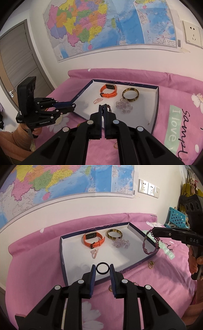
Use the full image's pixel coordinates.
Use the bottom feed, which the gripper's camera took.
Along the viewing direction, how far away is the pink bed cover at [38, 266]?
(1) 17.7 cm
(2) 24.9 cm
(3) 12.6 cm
(1)
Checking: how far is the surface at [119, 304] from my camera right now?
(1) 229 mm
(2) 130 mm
(2)
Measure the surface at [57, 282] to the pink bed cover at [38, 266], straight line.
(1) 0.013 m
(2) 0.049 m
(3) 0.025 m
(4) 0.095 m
(4)
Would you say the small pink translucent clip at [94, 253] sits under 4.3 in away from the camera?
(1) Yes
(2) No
(2)
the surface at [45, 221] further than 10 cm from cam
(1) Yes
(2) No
(1)
